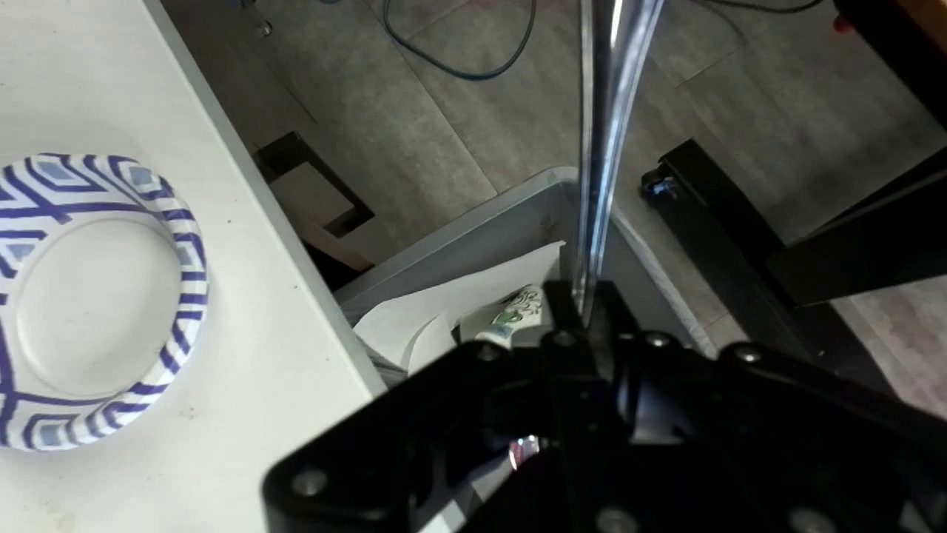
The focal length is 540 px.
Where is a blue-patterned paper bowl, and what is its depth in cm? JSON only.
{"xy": [103, 261], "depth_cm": 30.5}
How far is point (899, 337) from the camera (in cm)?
106.7
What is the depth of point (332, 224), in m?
0.59
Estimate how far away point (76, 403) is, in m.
0.28
